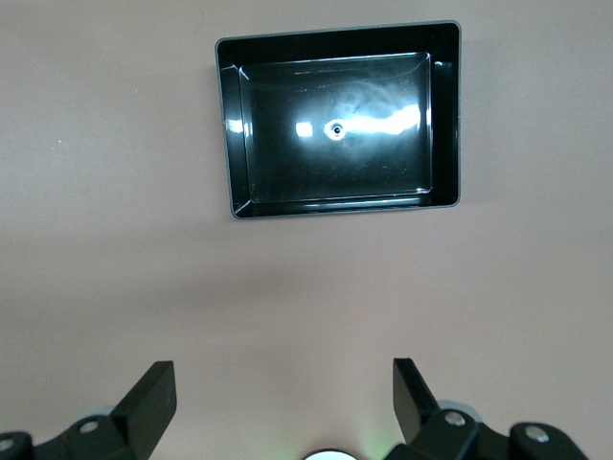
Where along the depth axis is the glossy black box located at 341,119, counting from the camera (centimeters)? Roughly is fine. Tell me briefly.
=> In camera coordinates, the glossy black box located at 341,119 has a depth of 60 cm.
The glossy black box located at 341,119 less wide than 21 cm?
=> nope
